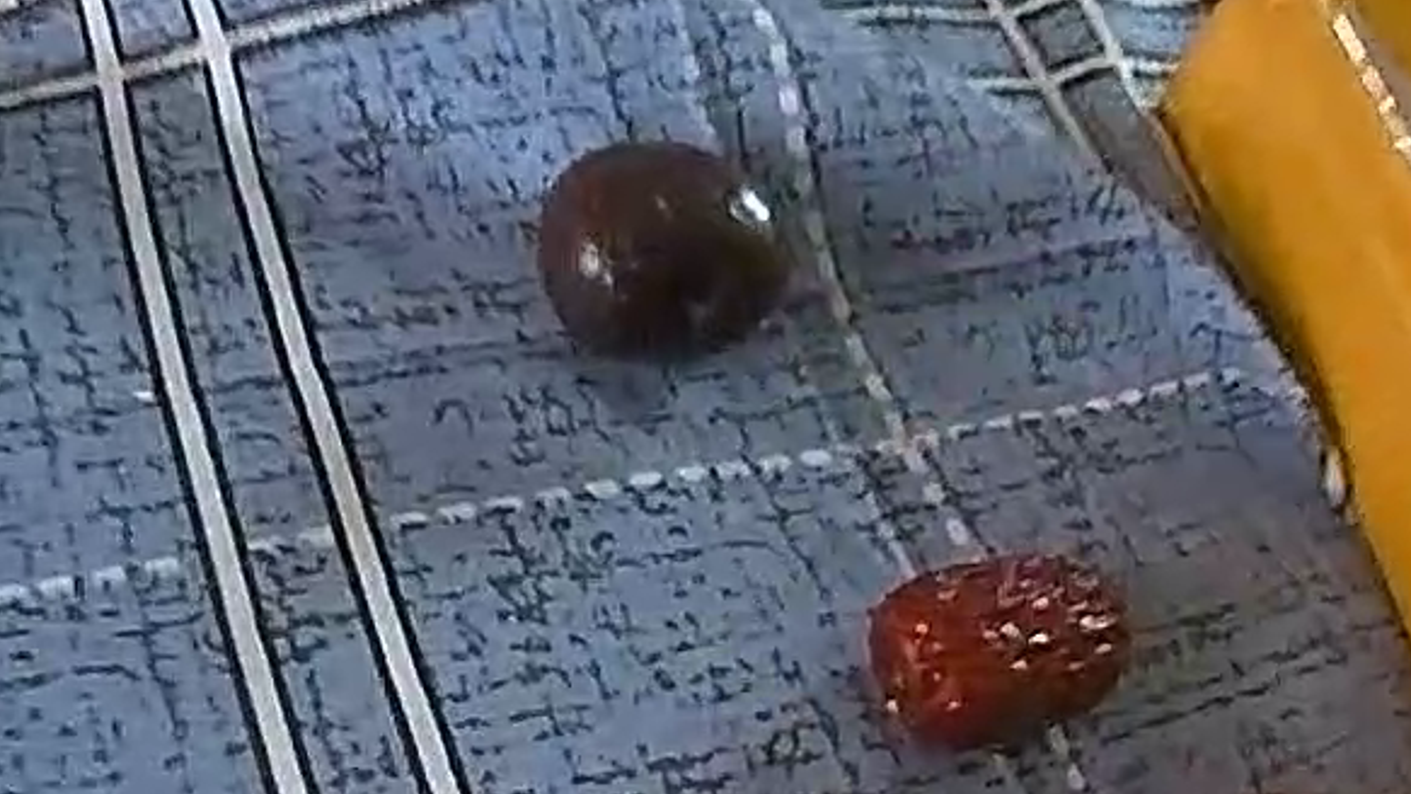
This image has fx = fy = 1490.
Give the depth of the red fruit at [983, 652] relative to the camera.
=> 15.6 cm
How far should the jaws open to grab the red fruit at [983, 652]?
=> 2.0 cm
